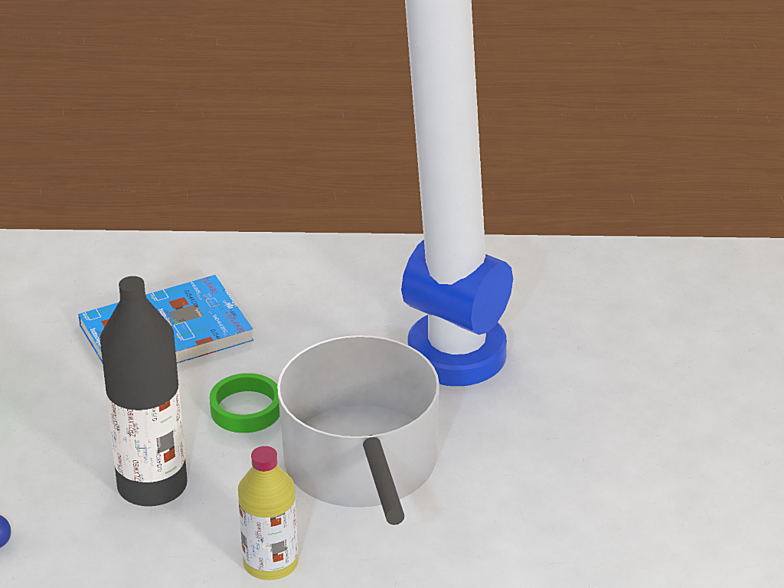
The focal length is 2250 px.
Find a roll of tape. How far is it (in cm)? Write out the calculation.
Location: (244, 419)
Edges: (210, 405), (278, 400)
Apparent size = sqrt((278 - 210)^2 + (405 - 400)^2) = 68 px
Real size: about 8.8 cm
Depth = focal length * real size / apparent size = 2250 * 8.8 / 68 = 291.2 cm
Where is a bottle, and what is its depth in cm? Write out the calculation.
Location: (268, 517)
Edges: (240, 514), (295, 511)
Apparent size = sqrt((295 - 240)^2 + (514 - 511)^2) = 55 px
Real size: about 6.4 cm
Depth = focal length * real size / apparent size = 2250 * 6.4 / 55 = 261.8 cm
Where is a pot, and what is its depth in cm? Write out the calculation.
Location: (360, 405)
Edges: (281, 427), (437, 432)
Apparent size = sqrt((437 - 281)^2 + (432 - 427)^2) = 156 px
Real size: about 19.3 cm
Depth = focal length * real size / apparent size = 2250 * 19.3 / 156 = 278.4 cm
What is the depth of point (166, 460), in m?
2.741
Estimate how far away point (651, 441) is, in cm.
286.1
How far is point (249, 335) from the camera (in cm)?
303.1
